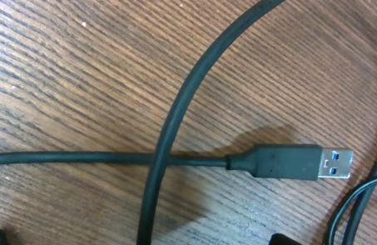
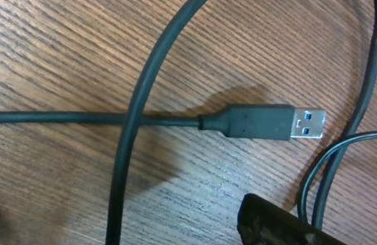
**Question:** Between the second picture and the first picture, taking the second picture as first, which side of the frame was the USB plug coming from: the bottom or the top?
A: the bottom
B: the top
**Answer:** B: the top

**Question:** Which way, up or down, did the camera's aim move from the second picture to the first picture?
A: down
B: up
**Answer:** B: up

